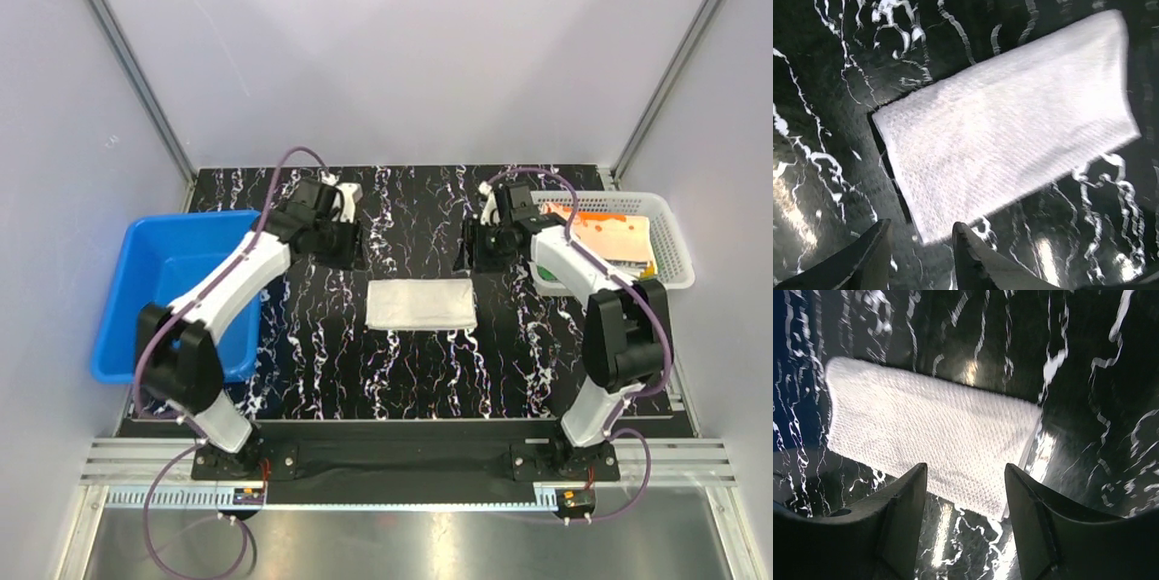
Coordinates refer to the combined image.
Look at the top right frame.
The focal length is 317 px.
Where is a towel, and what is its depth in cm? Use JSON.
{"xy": [1005, 124], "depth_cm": 28.4}
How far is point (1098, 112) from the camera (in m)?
0.30
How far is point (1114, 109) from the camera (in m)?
0.30
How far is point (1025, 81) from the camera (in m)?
0.28
